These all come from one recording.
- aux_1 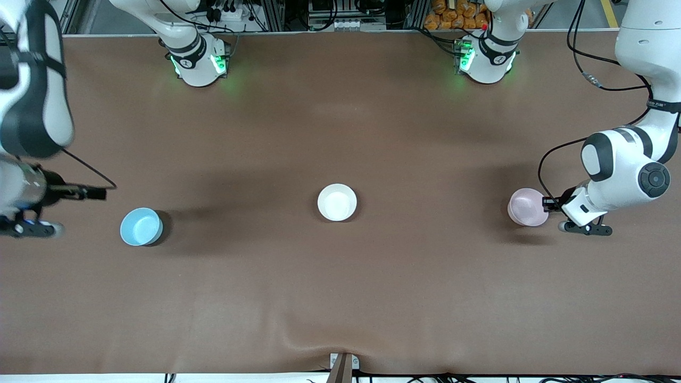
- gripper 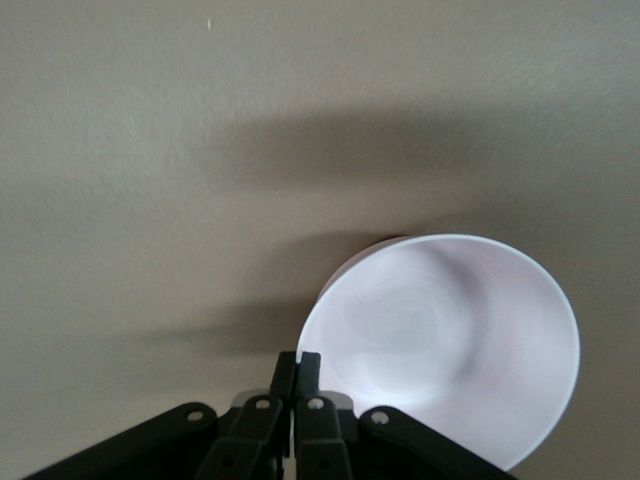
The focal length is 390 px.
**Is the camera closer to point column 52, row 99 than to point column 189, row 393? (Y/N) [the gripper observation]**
Y

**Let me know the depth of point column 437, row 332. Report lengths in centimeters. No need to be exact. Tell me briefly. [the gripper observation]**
Roughly 20 cm from the viewpoint.

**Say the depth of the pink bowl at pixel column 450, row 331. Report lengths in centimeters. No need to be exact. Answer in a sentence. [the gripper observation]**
It's roughly 20 cm from the lens.

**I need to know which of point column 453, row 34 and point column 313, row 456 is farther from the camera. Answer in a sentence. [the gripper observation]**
The more distant is point column 453, row 34.

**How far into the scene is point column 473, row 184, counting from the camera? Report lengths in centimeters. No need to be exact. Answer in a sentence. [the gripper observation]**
It's 18 cm away.

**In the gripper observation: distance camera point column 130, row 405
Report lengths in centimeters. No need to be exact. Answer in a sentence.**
The depth is 20 cm.

